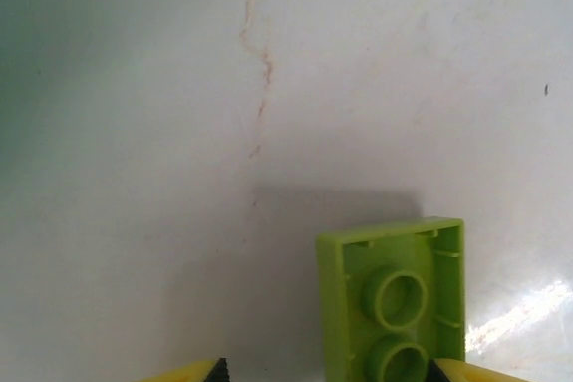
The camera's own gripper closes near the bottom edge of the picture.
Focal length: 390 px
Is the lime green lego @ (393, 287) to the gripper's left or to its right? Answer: I'm going with right.
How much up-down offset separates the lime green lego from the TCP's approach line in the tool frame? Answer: Target offset 2.4 centimeters up.
